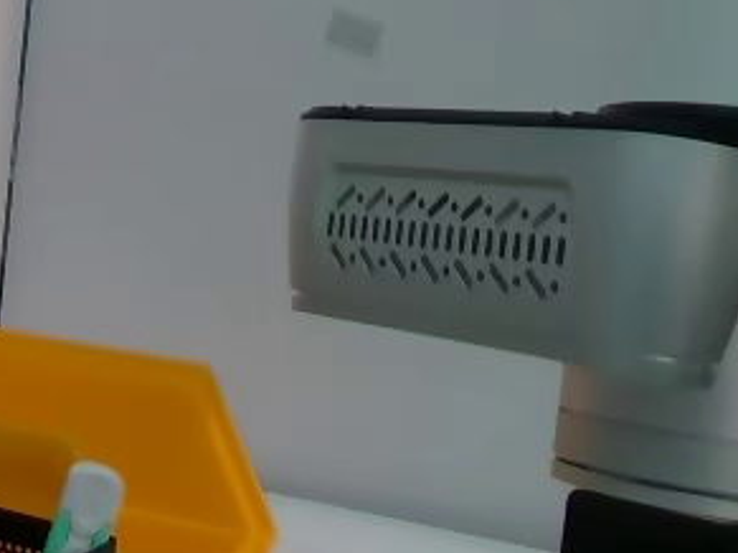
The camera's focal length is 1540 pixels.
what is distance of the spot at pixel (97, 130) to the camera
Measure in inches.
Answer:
Around 35.1 in
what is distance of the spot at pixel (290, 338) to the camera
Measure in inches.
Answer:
Around 34.7 in
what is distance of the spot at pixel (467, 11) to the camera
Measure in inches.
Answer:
Around 33.1 in
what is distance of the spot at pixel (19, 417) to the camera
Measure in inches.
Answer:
Around 23.9 in
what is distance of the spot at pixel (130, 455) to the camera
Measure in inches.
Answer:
Around 23.6 in
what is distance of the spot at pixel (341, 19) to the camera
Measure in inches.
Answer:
Around 33.7 in
